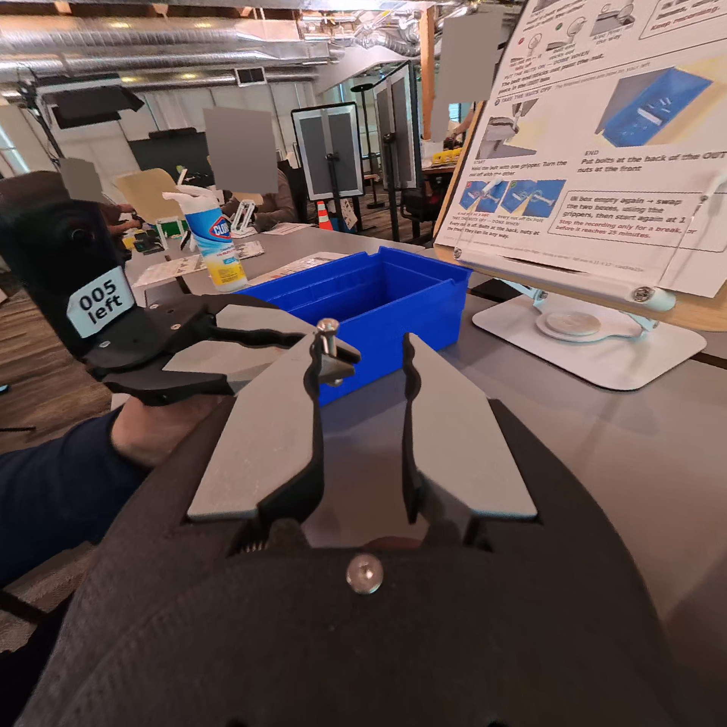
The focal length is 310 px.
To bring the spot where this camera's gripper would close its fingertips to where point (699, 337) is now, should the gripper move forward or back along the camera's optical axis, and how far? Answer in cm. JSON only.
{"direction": "forward", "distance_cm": 20.1}

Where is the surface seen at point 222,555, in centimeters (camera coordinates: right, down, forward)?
(-2.5, 3.5, 5.5)

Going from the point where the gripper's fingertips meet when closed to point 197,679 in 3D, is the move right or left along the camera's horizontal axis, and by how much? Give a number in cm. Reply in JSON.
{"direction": "left", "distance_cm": 2.1}

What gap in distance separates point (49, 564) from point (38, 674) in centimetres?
113.8

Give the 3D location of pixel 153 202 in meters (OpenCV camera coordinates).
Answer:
(-1.051, -0.807, 1.524)

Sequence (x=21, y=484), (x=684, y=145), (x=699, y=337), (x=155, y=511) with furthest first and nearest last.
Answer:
(x=699, y=337)
(x=21, y=484)
(x=684, y=145)
(x=155, y=511)

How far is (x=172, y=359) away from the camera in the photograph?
0.17m

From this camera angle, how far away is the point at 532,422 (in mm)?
298

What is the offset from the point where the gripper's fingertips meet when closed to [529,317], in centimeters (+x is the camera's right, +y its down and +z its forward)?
(24.6, -5.5, 29.9)

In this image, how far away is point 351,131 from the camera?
1.19m

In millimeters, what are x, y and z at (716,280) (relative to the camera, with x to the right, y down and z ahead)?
(246, -58, 213)

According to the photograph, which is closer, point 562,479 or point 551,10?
point 562,479

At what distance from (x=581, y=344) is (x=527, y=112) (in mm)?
270

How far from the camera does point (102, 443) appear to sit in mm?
241

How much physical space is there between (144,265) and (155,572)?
1563mm

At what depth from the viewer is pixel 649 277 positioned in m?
0.24

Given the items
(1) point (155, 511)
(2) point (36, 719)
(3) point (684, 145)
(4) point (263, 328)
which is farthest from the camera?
(3) point (684, 145)

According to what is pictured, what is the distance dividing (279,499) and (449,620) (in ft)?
0.12

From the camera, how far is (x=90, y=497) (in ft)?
0.81

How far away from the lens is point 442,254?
417 mm

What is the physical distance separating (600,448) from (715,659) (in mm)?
135

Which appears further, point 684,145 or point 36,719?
point 684,145

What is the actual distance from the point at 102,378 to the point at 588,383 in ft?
1.38

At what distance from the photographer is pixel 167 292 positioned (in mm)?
880

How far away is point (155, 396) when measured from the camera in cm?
15.8

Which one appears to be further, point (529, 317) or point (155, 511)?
point (529, 317)

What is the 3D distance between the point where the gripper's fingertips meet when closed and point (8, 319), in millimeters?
5686
